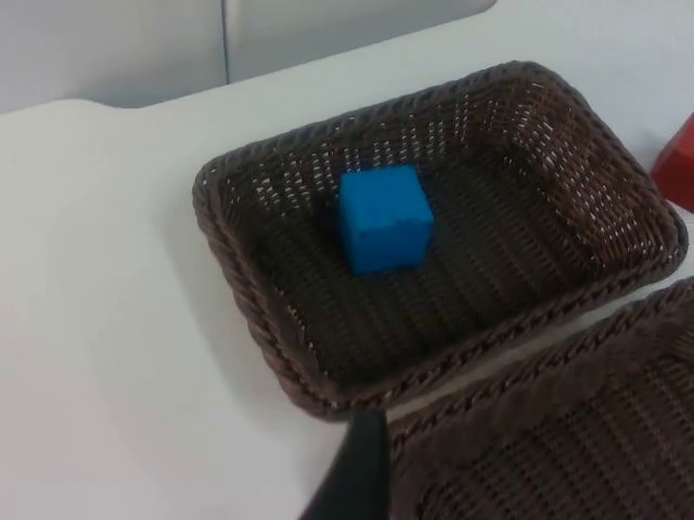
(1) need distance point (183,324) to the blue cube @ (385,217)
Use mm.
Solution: 152
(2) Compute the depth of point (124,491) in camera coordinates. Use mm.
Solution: 389
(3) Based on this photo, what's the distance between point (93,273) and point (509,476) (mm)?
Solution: 300
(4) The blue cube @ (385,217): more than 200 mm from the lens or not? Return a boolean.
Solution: True
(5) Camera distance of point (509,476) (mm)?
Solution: 406
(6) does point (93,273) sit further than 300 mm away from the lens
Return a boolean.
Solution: True
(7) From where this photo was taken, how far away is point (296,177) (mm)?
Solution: 455
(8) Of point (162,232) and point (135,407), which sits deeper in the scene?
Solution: point (162,232)
